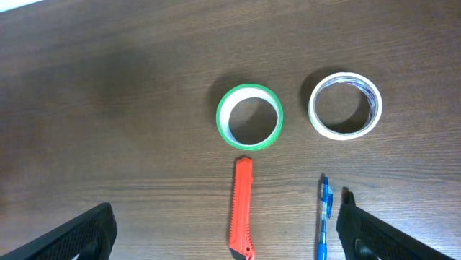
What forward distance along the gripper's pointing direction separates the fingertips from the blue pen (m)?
about 0.183 metres
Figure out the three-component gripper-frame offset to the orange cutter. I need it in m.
right by 0.017 metres, down by 0.216 metres, forward by 0.163 metres
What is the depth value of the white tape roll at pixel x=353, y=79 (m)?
about 0.317 metres
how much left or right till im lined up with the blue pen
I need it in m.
right by 0.135 metres
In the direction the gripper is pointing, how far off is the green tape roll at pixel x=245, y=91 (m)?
about 0.249 metres
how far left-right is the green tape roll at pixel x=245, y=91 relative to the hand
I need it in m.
right by 0.023 metres
